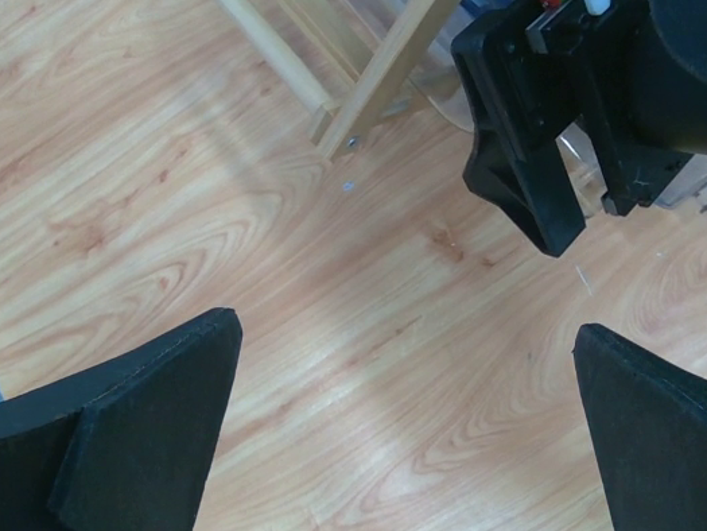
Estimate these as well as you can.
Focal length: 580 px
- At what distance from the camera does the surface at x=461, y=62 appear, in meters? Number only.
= 0.193
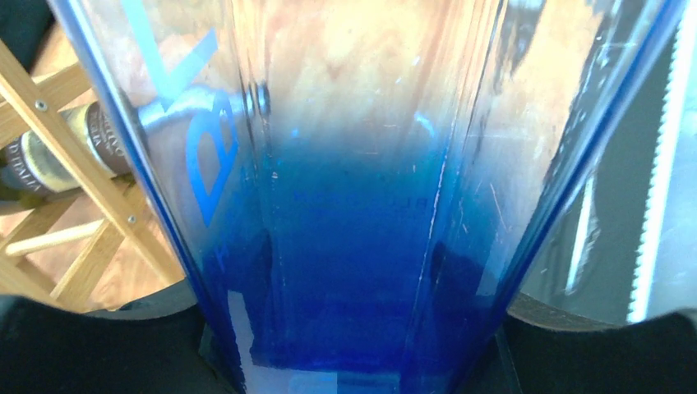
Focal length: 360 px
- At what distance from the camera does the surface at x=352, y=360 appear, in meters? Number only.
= 0.073
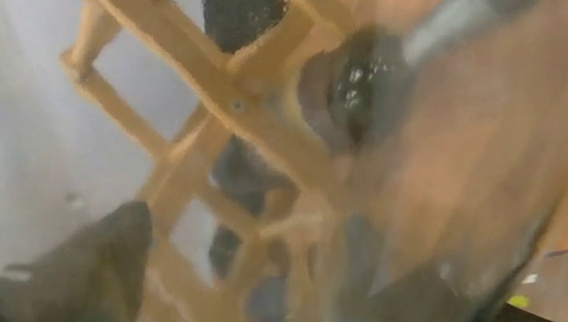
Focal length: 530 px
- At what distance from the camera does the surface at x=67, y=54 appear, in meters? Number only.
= 0.379
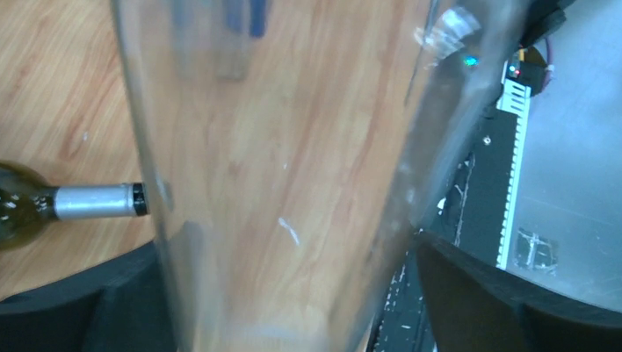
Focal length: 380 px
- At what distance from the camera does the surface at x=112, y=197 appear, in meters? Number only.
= 0.299
